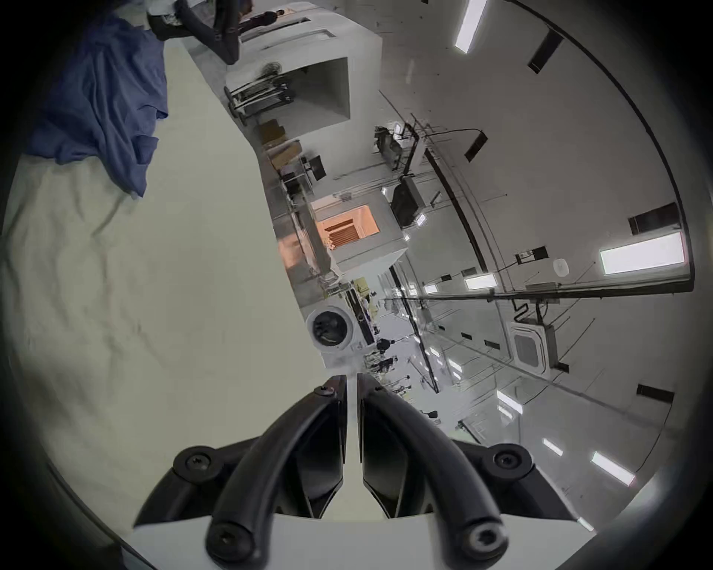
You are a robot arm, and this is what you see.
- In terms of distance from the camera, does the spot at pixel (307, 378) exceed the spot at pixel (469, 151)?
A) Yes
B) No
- B
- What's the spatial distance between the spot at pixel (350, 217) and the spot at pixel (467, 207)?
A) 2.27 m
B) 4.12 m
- B
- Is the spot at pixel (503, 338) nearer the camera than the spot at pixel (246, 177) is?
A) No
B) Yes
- A
